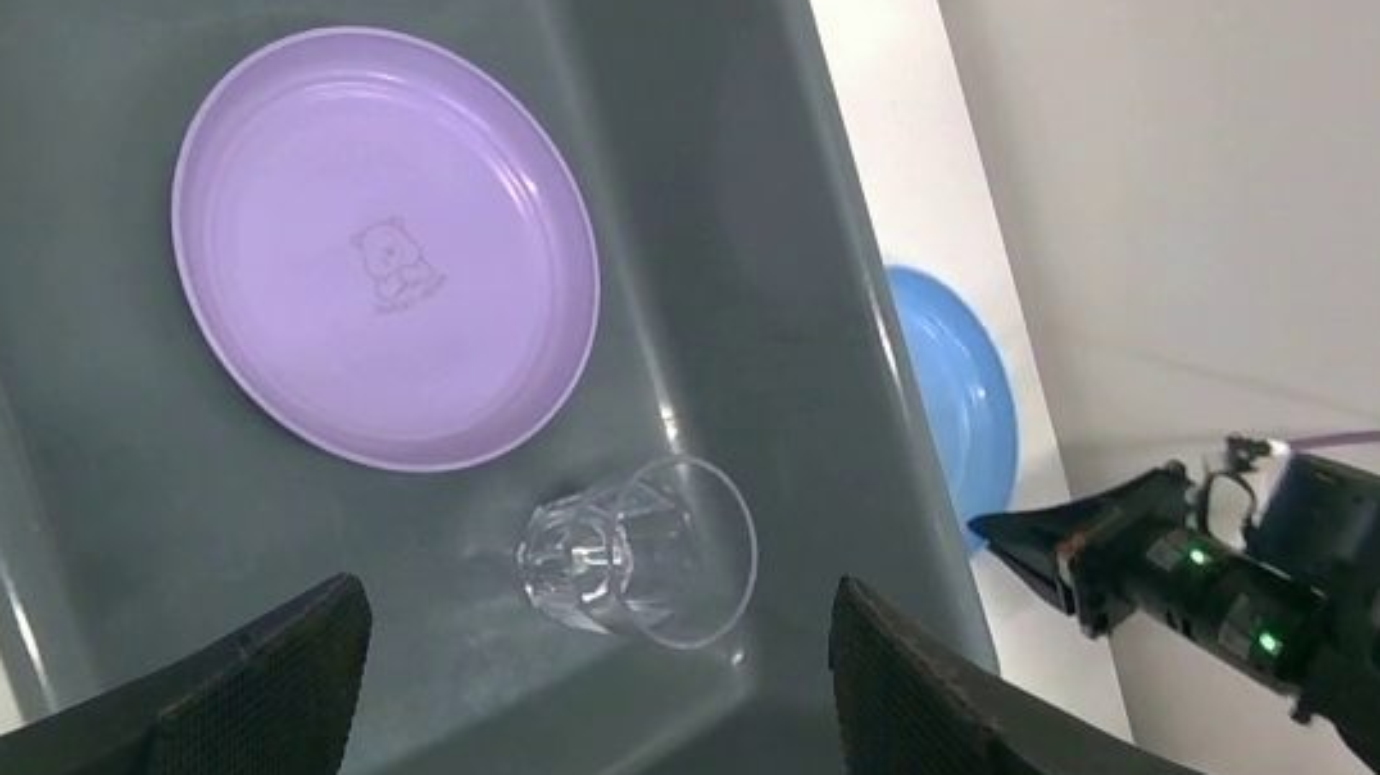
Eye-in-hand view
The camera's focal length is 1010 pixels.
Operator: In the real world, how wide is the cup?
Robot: 0.125 m.
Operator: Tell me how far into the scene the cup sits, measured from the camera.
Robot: 0.533 m.
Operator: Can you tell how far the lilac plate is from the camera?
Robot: 0.452 m.
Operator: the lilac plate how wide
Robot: 0.197 m.
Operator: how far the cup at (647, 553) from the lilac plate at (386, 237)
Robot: 0.206 m.
